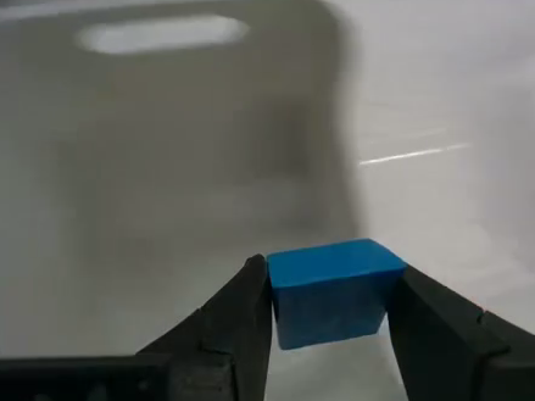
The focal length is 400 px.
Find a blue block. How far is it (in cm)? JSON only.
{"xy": [330, 304], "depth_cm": 9.7}
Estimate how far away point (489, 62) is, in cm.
24.7
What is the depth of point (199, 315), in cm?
7.1
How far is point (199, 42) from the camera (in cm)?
21.6
